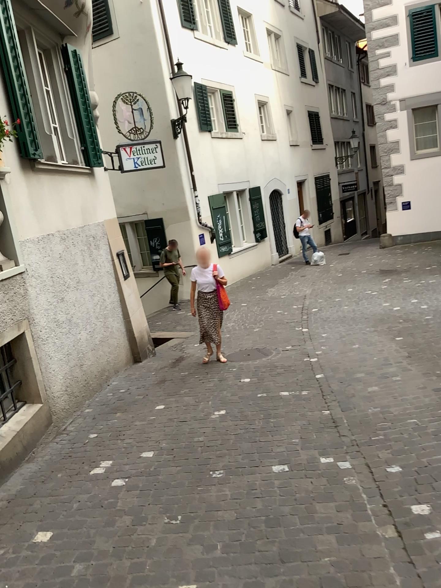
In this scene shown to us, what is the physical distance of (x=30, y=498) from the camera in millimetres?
3314

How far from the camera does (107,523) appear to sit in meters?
2.89

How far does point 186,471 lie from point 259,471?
527 mm

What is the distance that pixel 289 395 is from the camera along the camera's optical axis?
193 inches

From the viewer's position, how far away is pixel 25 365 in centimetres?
439

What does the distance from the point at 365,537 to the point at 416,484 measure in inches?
23.9

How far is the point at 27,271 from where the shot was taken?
4492 mm

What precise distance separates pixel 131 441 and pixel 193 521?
1469 millimetres

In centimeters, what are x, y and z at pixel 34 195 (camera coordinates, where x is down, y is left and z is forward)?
(-95, 184, 482)

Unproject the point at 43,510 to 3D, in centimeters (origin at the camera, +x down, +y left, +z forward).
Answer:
(139, 114, 314)

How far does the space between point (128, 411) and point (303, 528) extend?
2724 mm

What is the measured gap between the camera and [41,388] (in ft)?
14.6

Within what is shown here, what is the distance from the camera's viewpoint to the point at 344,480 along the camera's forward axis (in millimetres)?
3115

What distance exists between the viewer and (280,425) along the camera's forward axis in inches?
164

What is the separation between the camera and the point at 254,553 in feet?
8.16

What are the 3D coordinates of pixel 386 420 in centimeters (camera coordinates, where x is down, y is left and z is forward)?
(103, -132, 394)

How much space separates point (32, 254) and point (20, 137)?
1.08 meters
